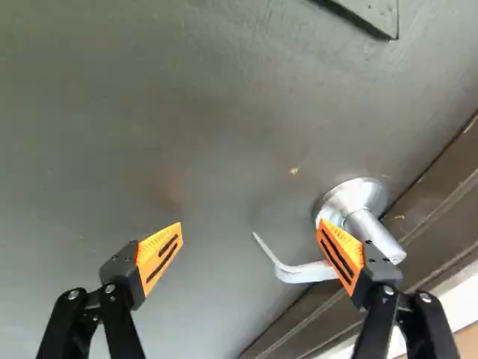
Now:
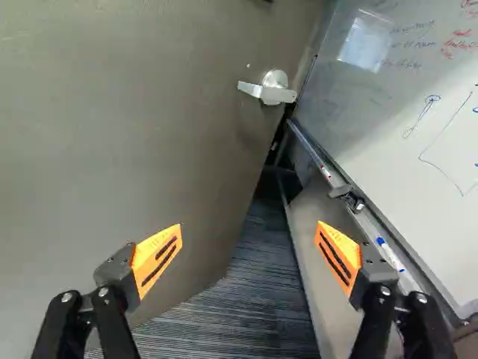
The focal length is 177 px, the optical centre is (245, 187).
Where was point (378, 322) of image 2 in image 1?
on the gripper
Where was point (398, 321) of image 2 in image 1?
on the gripper
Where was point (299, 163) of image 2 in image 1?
hidden
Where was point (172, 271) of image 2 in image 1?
hidden
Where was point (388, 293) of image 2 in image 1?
on the gripper
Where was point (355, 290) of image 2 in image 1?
on the gripper
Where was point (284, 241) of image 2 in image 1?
hidden
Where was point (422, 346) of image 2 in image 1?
on the gripper
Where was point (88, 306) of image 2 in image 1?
on the gripper
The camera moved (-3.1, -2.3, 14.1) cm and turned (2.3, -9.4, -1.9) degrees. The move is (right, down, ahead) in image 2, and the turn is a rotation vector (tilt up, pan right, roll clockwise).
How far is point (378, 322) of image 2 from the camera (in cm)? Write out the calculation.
Same point in image 1: it moves with the camera, so can't triangulate
Estimated depth: about 8.7 cm
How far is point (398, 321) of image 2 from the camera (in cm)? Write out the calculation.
Same point in image 1: it moves with the camera, so can't triangulate
Estimated depth: about 10.2 cm
